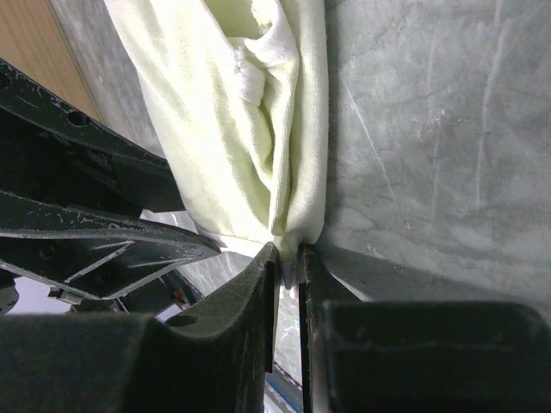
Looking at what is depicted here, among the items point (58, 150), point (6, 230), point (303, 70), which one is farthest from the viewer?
point (58, 150)

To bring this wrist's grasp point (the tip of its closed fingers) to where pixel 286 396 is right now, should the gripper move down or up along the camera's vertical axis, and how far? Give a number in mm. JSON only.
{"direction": "down", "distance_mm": 163}

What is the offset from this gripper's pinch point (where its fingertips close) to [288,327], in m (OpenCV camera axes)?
(0.002, 0.058, 0.085)

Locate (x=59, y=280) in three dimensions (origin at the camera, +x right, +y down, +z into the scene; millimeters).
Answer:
(-100, 35, 183)

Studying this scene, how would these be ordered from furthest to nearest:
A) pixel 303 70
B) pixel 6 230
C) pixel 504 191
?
pixel 6 230 → pixel 303 70 → pixel 504 191

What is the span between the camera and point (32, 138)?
0.584 ft

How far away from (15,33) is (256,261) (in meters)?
0.288

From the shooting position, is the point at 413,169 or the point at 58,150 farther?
the point at 58,150

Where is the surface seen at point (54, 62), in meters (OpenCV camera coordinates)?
(-0.179, -0.118, 0.318)

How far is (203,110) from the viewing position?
0.118 m

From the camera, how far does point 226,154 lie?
0.121 metres

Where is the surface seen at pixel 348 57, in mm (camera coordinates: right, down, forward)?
(16, -33, 82)

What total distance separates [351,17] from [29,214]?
14.5 centimetres

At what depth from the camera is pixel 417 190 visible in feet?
0.282

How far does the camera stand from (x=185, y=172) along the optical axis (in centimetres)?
15.0

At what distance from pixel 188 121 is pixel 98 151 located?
0.228 feet

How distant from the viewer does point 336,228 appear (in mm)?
125

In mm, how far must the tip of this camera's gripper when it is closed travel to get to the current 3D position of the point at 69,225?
91

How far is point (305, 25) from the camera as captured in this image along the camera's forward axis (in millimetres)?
83

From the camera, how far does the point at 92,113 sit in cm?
36.7

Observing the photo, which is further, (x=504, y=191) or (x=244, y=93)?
(x=244, y=93)

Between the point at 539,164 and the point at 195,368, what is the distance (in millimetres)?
63

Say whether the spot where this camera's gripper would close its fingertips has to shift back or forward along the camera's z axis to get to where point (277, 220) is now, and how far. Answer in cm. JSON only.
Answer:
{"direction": "back", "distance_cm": 2.8}

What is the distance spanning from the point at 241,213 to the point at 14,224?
8.9 centimetres

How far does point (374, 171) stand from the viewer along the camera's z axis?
95 mm

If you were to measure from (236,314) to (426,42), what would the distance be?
0.214 feet

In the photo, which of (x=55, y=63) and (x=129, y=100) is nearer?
(x=129, y=100)
